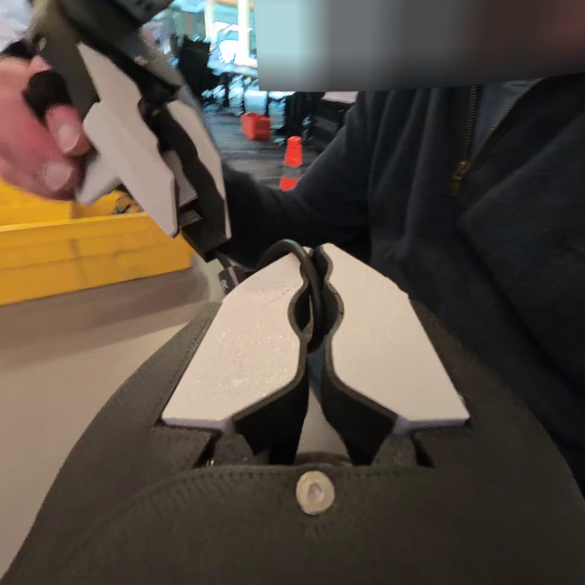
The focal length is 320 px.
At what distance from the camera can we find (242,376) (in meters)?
0.07

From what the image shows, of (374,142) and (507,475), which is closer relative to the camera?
(507,475)

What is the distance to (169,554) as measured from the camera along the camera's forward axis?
4.7 cm

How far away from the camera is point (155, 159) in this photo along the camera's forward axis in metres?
0.15

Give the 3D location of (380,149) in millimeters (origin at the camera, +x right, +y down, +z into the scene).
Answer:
(104, -169, 355)

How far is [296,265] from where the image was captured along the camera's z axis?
11.2 cm

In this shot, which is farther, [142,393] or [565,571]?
[142,393]

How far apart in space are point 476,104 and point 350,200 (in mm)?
185

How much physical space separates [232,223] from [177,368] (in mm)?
342

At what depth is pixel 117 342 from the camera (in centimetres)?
37.9

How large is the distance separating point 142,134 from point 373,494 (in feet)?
0.56

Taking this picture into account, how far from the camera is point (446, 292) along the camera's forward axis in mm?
274

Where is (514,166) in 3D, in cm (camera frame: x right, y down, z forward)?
(18.3, -10.4, 24.0)

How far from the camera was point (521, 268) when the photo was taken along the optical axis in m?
0.22

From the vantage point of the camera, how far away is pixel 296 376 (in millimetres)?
73

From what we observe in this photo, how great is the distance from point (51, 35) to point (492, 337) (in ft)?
1.07

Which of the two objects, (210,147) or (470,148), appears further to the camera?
(470,148)

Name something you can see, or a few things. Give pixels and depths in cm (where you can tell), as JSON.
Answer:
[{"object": "black usb cable", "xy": [315, 301]}, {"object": "yellow bin", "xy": [43, 243], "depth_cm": 38.6}, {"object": "dark jacket", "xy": [511, 264], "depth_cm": 23.0}, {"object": "grey table", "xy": [23, 366], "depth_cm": 34.9}]
